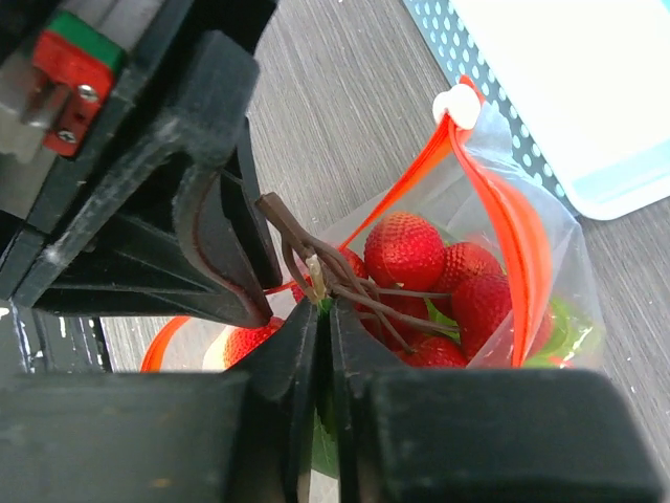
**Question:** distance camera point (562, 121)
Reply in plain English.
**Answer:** Seen from the camera, point (562, 121) lies at a depth of 34 centimetres.

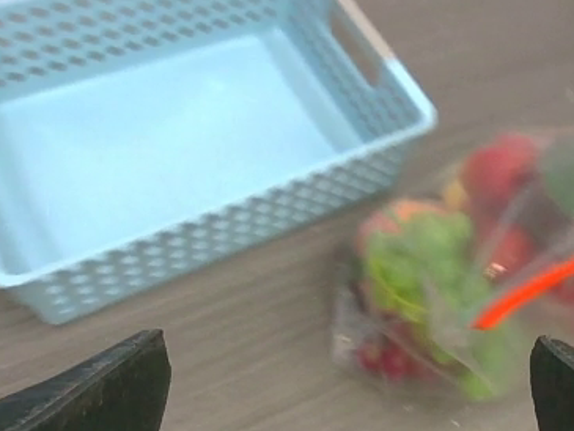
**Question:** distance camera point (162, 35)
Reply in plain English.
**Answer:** Seen from the camera, point (162, 35) lies at a depth of 52 centimetres.

